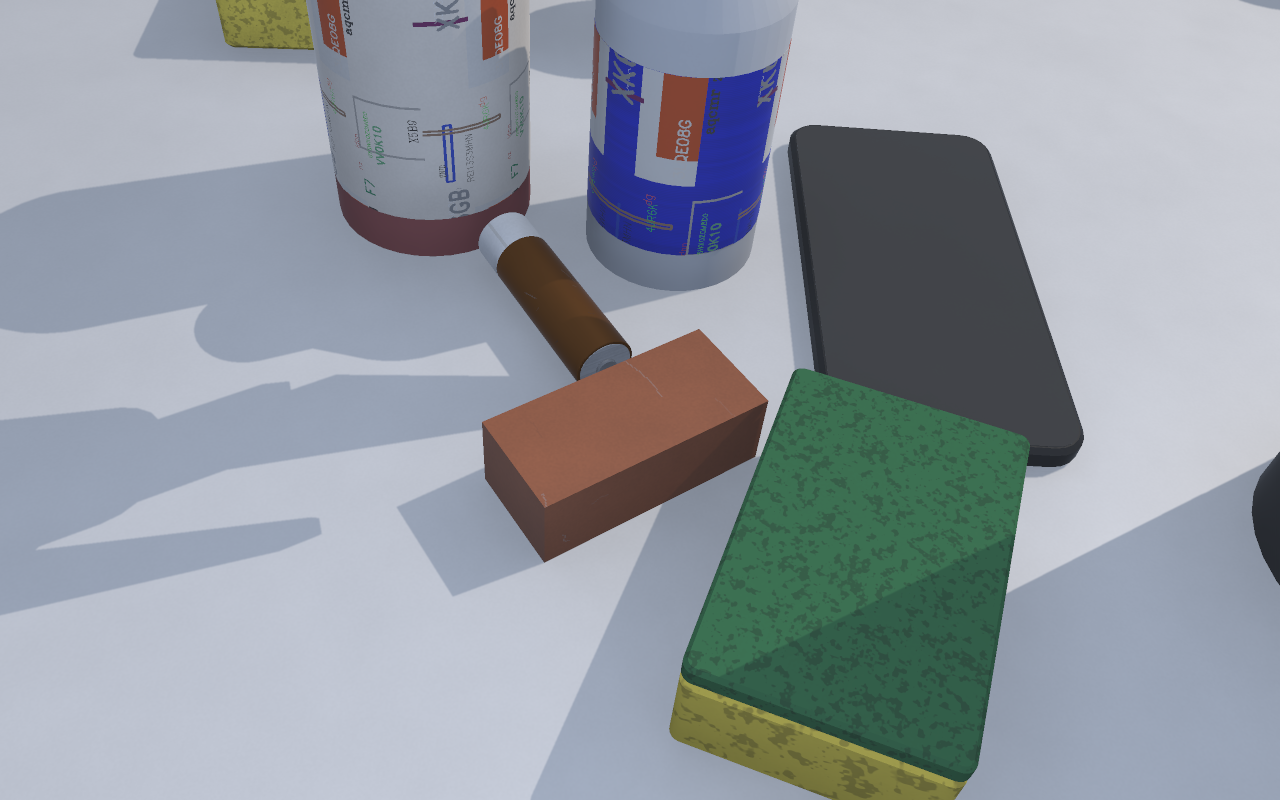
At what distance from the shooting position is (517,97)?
0.33 meters

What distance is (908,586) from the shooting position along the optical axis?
0.24 metres

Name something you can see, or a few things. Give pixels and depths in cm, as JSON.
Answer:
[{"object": "sponge", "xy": [858, 598], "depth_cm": 23.8}, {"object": "block", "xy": [621, 442], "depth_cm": 27.7}]

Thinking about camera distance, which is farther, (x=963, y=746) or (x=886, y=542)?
(x=886, y=542)

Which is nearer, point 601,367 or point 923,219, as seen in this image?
point 601,367

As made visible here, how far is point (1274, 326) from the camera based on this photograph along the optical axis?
361mm

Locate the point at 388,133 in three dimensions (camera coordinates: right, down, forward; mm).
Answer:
(-74, -78, 321)

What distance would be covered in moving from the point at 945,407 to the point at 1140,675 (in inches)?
3.43

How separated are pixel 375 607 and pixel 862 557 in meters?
0.12

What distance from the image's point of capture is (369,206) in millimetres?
345

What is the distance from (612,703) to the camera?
25.5 centimetres

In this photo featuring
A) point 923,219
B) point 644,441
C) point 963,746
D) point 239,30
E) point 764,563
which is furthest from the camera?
point 239,30

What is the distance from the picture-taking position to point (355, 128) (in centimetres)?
32.5

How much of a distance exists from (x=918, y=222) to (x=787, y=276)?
0.167 feet

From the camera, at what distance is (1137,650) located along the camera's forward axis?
0.27 metres

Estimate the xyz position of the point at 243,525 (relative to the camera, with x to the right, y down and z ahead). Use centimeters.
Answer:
(-10.1, 3.2, 28.1)

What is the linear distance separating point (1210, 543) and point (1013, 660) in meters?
0.07

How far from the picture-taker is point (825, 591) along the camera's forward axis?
23.9 cm
